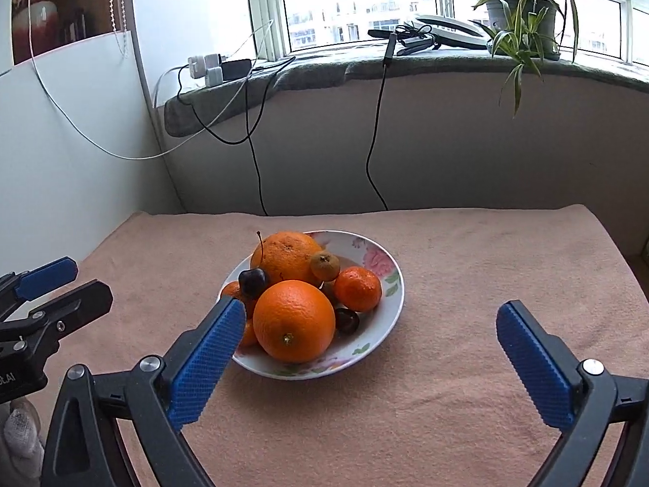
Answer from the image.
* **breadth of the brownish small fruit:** 3 cm
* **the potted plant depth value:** 32 cm
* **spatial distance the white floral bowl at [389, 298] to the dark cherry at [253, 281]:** 12 cm
